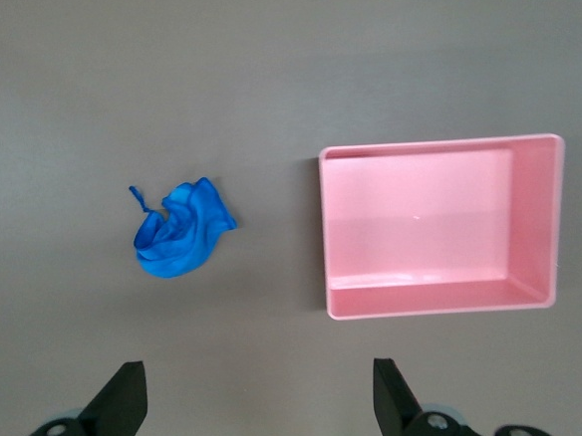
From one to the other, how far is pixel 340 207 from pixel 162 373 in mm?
419

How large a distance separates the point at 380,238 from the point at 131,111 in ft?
1.444

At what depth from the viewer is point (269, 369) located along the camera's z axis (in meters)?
0.660

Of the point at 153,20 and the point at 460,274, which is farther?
the point at 460,274

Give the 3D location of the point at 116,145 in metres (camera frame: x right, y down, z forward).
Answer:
(-0.275, -0.114, 0.603)

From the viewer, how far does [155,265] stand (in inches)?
23.50

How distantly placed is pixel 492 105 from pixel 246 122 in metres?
0.381

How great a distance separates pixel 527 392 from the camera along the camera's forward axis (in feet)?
2.202

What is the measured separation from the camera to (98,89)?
0.590 metres

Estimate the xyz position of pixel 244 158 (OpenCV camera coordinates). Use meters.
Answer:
(-0.073, -0.093, 0.608)

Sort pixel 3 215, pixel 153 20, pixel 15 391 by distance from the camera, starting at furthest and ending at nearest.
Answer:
1. pixel 15 391
2. pixel 3 215
3. pixel 153 20

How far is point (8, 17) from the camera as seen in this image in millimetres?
573

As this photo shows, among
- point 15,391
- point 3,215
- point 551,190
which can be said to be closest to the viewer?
point 551,190

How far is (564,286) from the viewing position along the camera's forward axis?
644 mm

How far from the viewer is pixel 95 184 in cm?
61.1

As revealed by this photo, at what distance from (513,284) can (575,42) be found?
1.241 feet

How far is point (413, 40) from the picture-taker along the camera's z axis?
1.918 feet

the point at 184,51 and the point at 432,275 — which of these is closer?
the point at 184,51

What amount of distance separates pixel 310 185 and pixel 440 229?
22.3cm

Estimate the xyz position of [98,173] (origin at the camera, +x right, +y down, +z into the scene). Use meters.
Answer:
(-0.308, -0.071, 0.609)

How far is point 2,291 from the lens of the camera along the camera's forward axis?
0.634 metres

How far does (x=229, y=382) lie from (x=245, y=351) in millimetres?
65

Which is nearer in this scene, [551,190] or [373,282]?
[551,190]
